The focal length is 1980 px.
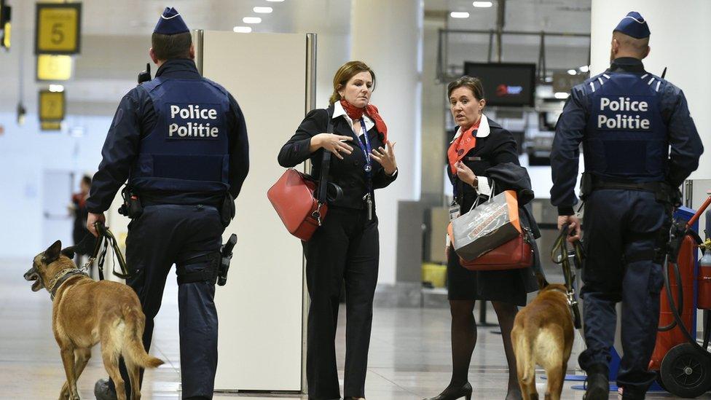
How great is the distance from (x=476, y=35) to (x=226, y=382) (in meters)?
22.5

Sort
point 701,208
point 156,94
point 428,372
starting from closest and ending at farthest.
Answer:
point 156,94 → point 701,208 → point 428,372

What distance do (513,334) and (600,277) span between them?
741 millimetres

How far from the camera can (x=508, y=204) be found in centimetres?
929

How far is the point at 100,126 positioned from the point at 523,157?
16603 mm

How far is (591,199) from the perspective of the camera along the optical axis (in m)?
8.93

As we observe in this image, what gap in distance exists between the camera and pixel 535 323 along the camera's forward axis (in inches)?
322

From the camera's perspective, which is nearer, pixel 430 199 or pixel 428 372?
pixel 428 372

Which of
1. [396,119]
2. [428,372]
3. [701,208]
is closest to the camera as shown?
[701,208]

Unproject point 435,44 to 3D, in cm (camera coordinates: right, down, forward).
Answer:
(116, -226, 2872)

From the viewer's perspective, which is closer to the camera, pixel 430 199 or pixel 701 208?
pixel 701 208

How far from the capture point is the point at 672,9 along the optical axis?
13.5 meters

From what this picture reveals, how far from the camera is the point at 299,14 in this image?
29630mm

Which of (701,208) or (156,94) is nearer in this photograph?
(156,94)

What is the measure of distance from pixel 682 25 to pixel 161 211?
6098 millimetres

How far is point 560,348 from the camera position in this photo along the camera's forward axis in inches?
322

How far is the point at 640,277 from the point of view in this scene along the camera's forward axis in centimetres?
874

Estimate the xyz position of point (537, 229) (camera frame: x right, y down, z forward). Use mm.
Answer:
(948, 155, 10273)

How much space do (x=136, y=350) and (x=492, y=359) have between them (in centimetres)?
779

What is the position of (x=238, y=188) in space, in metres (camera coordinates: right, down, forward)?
(-0.53, -0.05, 8.89)

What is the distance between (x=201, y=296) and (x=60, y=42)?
1856cm

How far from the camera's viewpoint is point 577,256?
29.4ft

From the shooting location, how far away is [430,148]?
2961cm
